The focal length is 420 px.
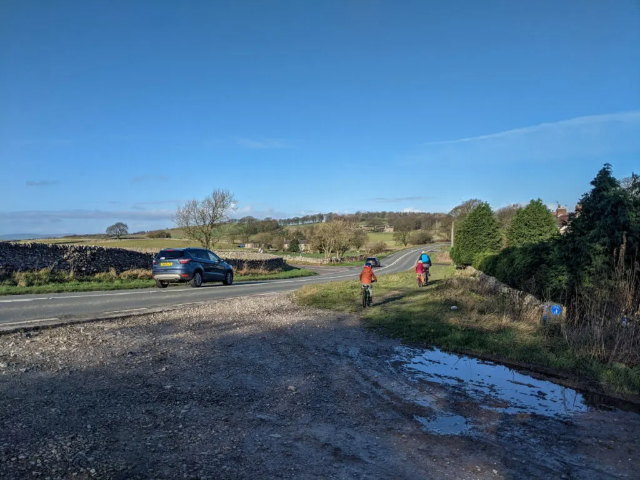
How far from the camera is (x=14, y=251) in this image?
1909 centimetres

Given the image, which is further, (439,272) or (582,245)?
(439,272)

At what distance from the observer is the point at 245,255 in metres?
48.0

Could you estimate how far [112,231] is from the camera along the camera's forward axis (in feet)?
241

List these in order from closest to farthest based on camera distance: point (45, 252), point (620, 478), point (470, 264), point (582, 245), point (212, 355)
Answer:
point (620, 478), point (212, 355), point (582, 245), point (45, 252), point (470, 264)

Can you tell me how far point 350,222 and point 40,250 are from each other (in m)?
61.9

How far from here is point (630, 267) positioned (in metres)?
9.61

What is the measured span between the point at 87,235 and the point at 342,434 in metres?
83.1

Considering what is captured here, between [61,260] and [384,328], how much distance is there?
1737 centimetres

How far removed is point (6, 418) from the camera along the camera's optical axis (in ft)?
13.3

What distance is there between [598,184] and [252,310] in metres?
9.44

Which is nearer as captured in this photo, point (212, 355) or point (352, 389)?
point (352, 389)

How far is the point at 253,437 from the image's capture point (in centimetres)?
397

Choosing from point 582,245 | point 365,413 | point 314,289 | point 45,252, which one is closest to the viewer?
point 365,413

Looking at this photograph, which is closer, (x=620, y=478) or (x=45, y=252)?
(x=620, y=478)

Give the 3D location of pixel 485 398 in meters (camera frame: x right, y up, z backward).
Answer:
(2.11, -2.03, -5.42)

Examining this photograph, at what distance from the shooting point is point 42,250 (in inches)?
795

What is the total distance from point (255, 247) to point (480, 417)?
75.5 m

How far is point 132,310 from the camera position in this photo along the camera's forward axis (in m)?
11.2

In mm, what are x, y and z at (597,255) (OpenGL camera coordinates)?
(6430, -355, -9836)

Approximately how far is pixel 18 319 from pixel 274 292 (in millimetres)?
10034

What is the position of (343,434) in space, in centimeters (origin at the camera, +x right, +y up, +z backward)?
(23, -190, -415)

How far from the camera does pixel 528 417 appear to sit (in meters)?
4.79
